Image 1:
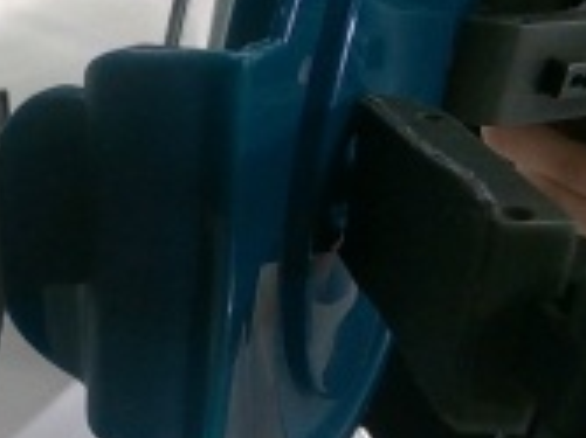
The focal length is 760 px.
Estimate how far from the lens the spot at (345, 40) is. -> 105 millimetres
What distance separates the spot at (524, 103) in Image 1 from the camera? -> 178 millimetres
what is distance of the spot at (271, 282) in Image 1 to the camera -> 111 millimetres
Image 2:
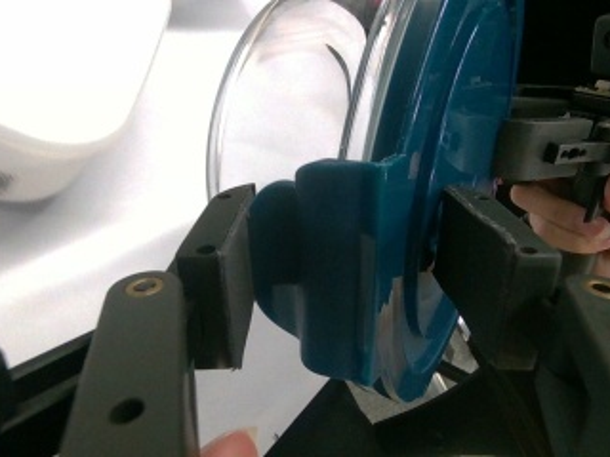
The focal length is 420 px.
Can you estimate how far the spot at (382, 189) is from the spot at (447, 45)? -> 41 millimetres
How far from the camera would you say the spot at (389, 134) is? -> 94 millimetres
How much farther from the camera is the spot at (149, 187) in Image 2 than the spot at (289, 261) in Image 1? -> 112 millimetres
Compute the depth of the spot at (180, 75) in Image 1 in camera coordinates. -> 87 millimetres
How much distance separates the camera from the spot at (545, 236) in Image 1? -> 84 millimetres
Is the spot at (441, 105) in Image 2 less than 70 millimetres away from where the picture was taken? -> No
